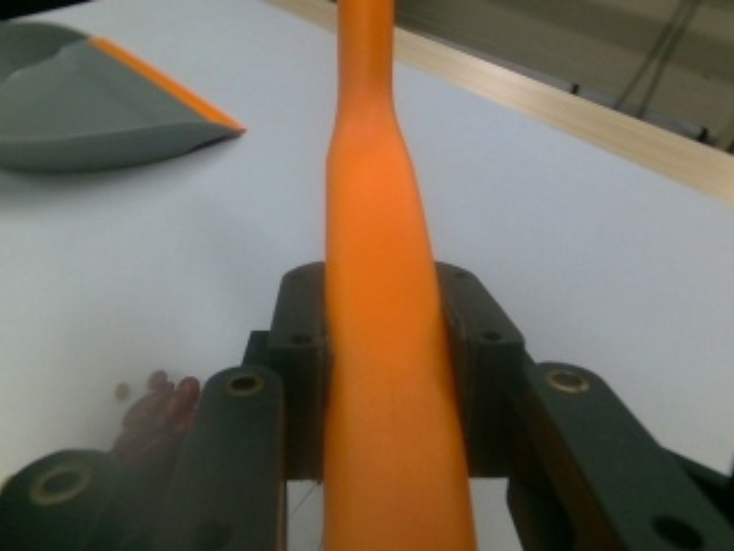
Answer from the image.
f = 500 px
Prompt: Pixel [161, 65] or pixel [182, 375], farther from camera?
Response: Pixel [161, 65].

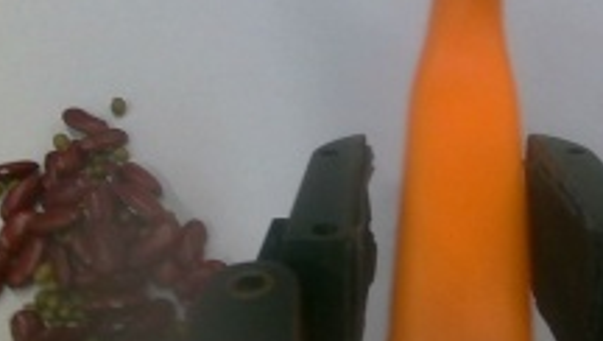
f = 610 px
Prompt: Pixel [143, 54] or pixel [554, 199], farther from camera?
Response: Pixel [143, 54].

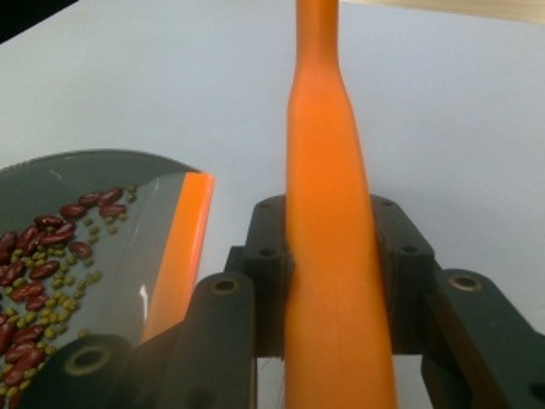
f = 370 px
Prompt: Pixel [273, 232] or pixel [130, 217], farther from camera?
Response: Pixel [130, 217].

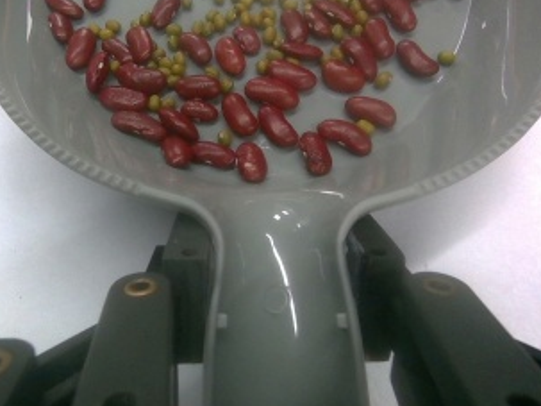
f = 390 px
Prompt: Pixel [495, 208] or pixel [100, 49], farther from camera?
Response: Pixel [495, 208].

